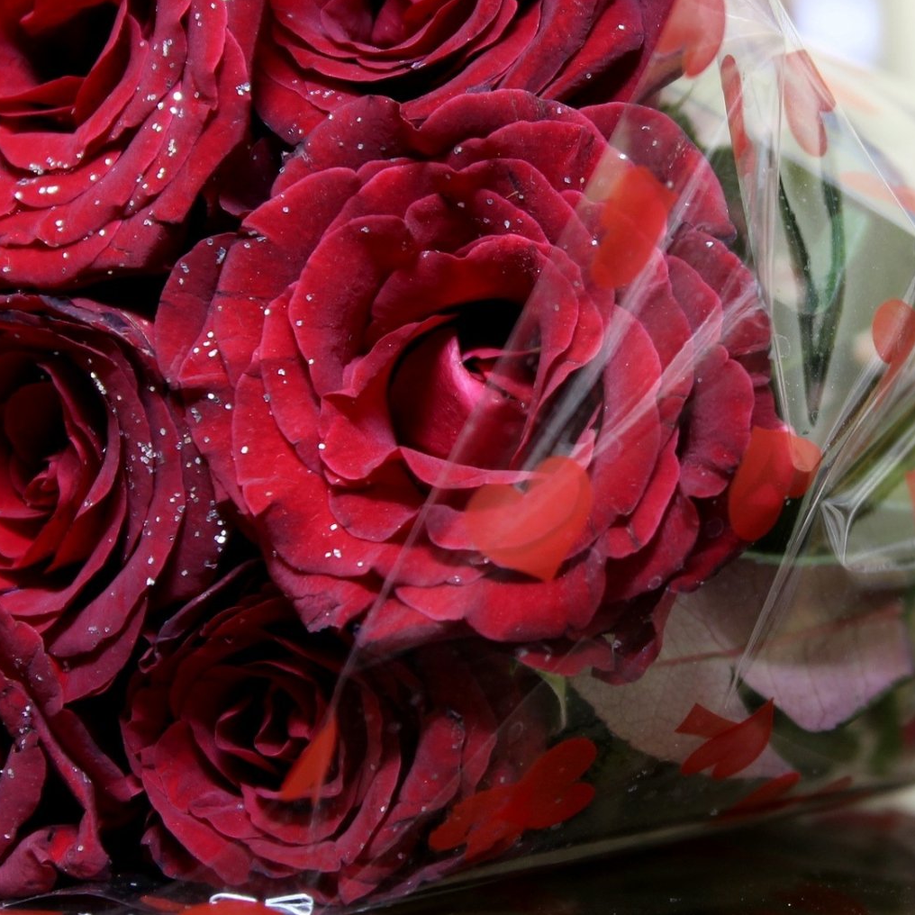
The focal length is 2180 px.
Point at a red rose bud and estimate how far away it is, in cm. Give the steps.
Pixel: (479, 376)
Opposite edges: (183, 263), (790, 460)
Apparent size = √((790 - 183)² + (460 - 263)²) = 638 px
Real size ≈ 7.5 cm
Distance = focal length · real size / apparent size = 2180 · 7.5 / 638 = 25.6 cm
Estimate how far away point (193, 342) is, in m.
0.26
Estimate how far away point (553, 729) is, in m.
0.27
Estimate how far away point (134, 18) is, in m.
0.27
